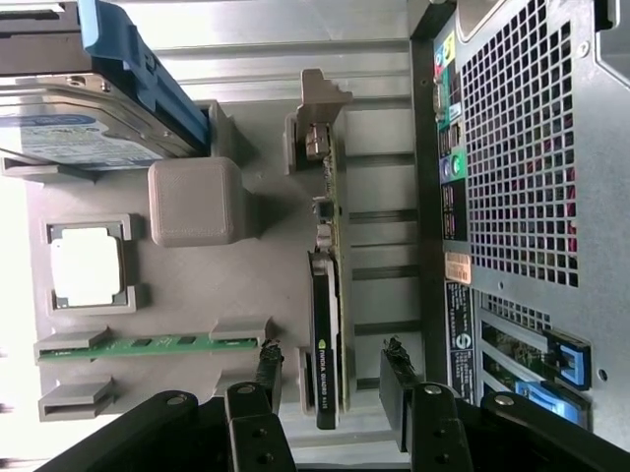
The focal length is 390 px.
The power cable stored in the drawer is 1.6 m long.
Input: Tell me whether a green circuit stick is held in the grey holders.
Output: Yes, it is.
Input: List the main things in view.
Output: Hard drive, processor, green memory stick, graphics card, grey holders, computer case, black gripper
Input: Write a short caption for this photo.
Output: A black robotic gripper hovers over computer parts set out in grey holders beside a metal computer case.
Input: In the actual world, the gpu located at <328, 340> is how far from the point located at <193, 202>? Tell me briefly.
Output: 104 mm or so.
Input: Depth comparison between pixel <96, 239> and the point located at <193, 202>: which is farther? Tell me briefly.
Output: pixel <96, 239>
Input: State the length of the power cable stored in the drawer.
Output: The power cable stored in the drawer is 1.6 m long.
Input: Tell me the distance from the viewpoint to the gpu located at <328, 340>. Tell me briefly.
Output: Approximately 193 mm.
